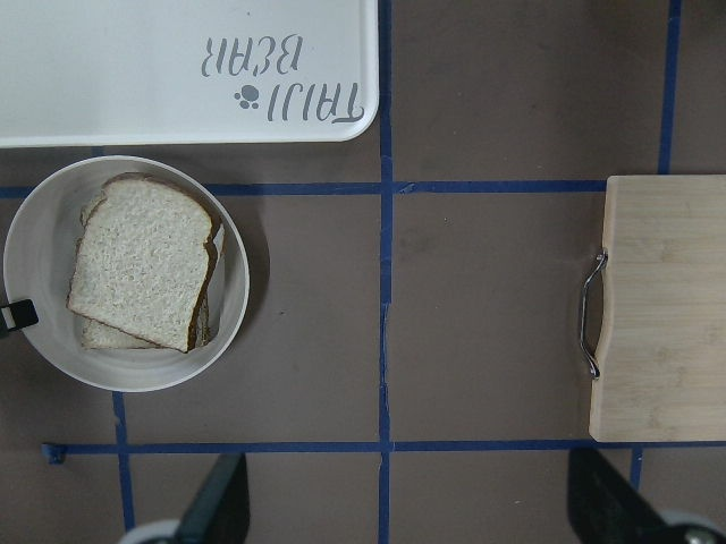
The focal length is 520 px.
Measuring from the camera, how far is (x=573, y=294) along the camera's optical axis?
46.6cm

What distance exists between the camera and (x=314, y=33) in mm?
428

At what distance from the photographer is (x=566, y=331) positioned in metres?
0.472

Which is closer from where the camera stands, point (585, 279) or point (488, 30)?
point (488, 30)

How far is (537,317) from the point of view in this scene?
470 millimetres

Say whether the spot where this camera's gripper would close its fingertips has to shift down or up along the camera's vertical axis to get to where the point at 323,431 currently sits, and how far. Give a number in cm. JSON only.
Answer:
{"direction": "down", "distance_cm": 9.2}

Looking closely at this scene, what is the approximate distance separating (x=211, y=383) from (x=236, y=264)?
0.379 ft

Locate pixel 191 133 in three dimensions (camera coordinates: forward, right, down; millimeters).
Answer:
(439, -149, -113)

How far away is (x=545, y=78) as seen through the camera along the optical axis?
1.432 ft

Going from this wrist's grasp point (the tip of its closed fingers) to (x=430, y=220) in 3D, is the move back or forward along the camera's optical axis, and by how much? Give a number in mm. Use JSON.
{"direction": "forward", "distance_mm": 296}

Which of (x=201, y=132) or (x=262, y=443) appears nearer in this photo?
(x=201, y=132)

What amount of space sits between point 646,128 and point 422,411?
1.034 feet

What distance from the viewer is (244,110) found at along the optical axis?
17.19 inches

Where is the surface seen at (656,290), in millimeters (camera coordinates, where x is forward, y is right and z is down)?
(450, 246, 19)

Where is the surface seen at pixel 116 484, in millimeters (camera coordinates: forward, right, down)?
(495, -240, 205)

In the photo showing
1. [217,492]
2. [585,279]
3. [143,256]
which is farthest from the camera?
[585,279]

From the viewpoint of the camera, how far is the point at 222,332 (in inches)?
18.05

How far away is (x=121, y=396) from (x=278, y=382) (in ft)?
0.475

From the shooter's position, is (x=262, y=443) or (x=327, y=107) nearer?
(x=327, y=107)

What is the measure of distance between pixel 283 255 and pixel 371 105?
0.485ft

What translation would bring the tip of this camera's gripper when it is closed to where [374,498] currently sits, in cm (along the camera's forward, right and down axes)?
(33.9, -0.6, 15.9)

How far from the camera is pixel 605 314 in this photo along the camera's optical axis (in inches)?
18.10

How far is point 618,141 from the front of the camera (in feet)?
1.459

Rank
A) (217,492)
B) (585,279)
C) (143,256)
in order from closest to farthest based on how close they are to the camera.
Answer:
(217,492), (143,256), (585,279)

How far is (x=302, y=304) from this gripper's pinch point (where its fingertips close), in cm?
31.7

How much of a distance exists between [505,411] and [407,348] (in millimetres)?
110

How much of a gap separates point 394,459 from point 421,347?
4.42 inches
